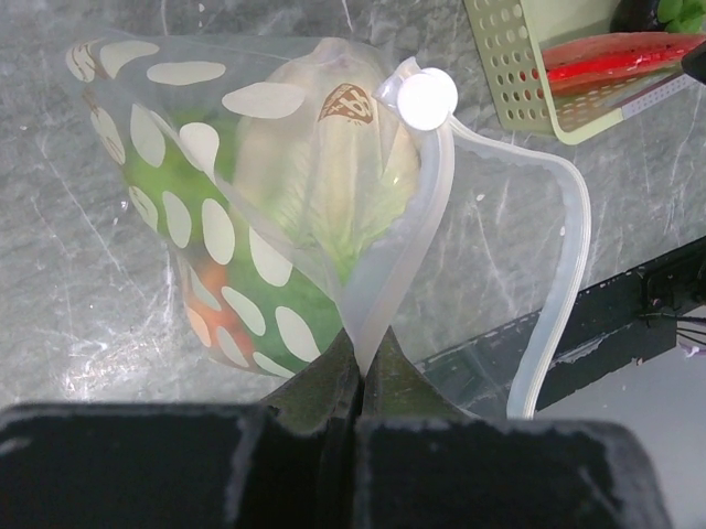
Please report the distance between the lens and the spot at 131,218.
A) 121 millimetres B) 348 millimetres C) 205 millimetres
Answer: B
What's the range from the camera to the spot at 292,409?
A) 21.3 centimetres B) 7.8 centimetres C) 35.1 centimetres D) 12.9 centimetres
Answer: B
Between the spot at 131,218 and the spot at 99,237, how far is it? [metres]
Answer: 0.024 metres
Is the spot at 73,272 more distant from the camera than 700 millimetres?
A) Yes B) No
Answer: B
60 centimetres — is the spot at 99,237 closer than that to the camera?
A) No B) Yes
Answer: B
